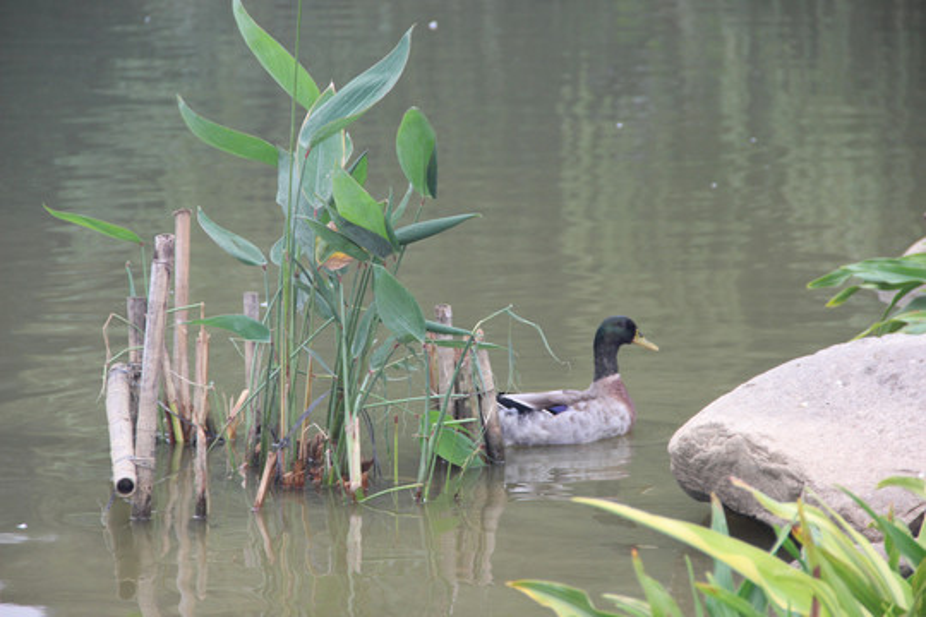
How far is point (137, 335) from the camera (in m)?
13.27
